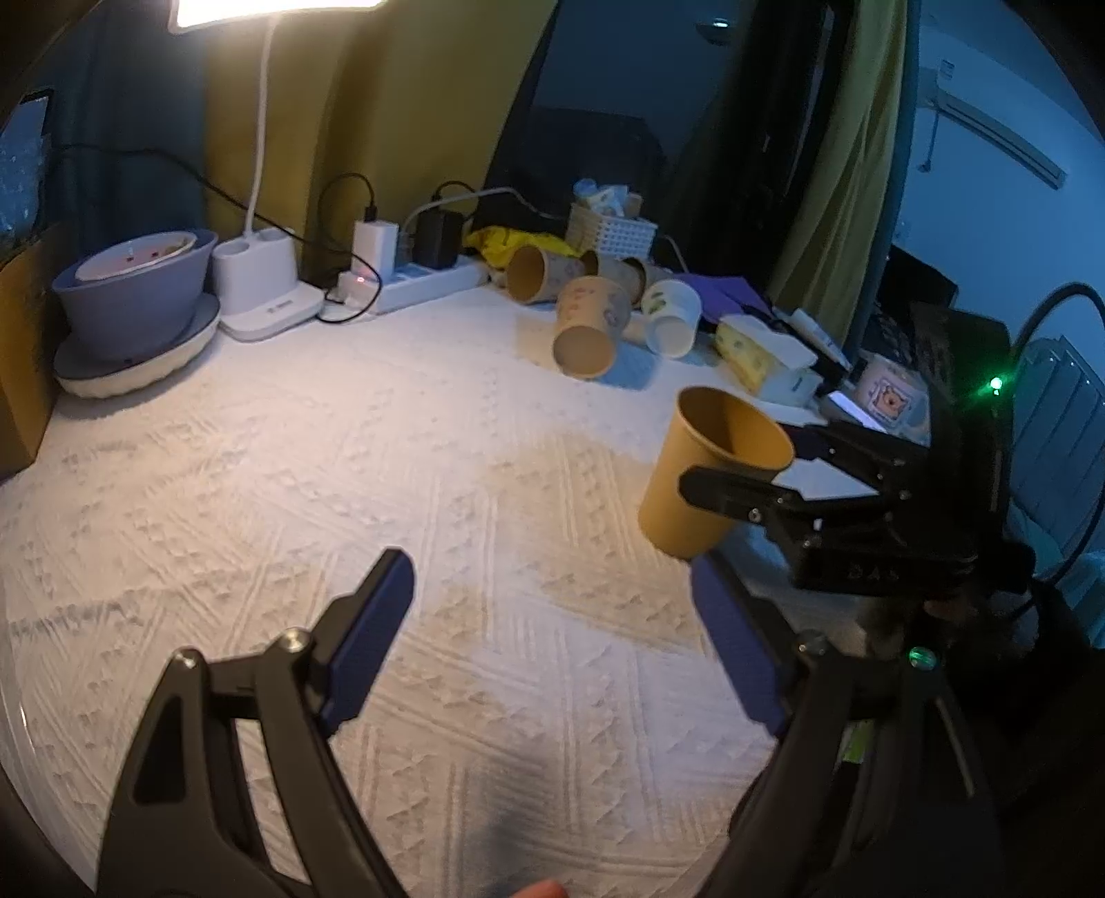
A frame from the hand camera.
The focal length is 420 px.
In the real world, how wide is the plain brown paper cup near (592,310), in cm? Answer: 5.6 centimeters
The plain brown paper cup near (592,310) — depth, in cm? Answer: 33.9 centimeters
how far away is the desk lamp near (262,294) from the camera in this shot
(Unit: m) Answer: 0.308 meters
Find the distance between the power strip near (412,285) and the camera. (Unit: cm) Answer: 39.6 centimeters
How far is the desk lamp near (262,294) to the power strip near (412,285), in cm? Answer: 15.5 centimeters
